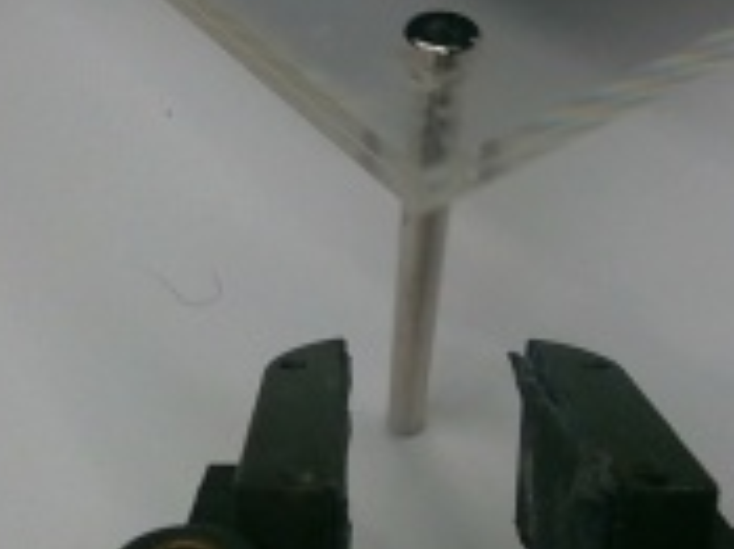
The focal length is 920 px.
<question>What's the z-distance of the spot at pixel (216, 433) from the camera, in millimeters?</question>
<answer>I'd say 148 mm.</answer>
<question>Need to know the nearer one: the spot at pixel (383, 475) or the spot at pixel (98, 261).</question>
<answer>The spot at pixel (383, 475) is nearer.</answer>
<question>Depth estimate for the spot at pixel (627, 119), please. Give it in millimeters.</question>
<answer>It's about 184 mm away.</answer>
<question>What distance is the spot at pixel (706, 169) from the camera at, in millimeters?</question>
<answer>It's 173 mm away.</answer>
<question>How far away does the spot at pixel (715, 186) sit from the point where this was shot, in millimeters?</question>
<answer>Somewhere near 170 mm.</answer>
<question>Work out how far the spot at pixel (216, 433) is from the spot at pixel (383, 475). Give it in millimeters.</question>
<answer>My estimate is 29 mm.</answer>
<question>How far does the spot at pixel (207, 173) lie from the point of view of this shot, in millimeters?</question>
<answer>It's 189 mm away.</answer>
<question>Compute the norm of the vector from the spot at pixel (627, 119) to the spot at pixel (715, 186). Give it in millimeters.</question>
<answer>It comes to 24 mm.</answer>
